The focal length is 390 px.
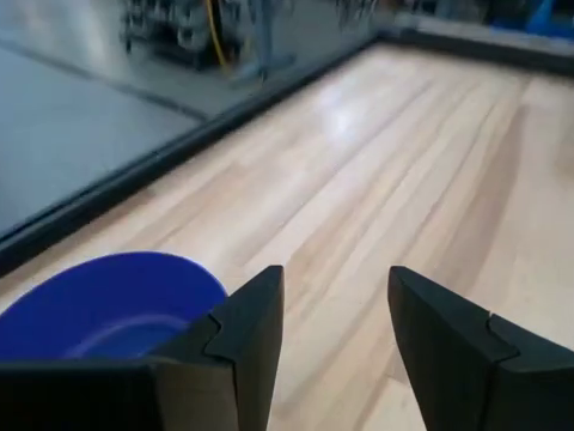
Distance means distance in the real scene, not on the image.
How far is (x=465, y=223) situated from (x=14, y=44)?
13.184ft

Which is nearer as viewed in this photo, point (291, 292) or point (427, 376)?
point (427, 376)

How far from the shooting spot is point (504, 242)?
289mm

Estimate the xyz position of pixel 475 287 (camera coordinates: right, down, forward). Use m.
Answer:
(0.128, 0.049, 0.256)

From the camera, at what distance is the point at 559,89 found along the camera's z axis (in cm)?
50.7

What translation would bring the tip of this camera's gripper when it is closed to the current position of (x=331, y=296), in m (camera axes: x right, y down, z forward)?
(0.015, 0.033, 0.144)

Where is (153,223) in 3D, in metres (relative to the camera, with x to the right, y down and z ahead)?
(-0.104, 0.006, 0.308)

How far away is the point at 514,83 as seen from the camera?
1.720 ft

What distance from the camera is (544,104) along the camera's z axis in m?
0.471

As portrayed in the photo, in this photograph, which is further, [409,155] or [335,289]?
[409,155]

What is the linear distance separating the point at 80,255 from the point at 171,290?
3.95 inches

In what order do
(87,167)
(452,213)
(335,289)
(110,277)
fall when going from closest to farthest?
(110,277), (335,289), (452,213), (87,167)

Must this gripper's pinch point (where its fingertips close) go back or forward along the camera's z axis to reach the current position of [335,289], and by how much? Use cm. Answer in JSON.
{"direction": "forward", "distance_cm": 14.8}

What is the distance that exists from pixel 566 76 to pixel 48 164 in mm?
2087

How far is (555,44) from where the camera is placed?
589mm

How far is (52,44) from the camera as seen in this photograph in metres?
3.234

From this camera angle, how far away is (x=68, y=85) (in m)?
2.614

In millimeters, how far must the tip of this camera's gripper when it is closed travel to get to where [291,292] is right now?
151

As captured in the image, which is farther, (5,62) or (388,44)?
(5,62)

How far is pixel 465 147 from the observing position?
0.397m

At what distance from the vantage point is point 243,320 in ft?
0.242

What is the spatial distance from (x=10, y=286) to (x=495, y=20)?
2.612 meters

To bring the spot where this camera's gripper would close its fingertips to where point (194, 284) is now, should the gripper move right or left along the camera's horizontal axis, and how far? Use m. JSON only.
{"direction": "left", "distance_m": 0.066}

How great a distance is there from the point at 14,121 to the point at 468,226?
263.3 cm

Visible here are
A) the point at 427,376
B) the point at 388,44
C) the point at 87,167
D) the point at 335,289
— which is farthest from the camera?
the point at 87,167

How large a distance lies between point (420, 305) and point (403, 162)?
1.031ft

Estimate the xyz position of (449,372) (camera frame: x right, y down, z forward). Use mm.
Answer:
(30, 29, 70)
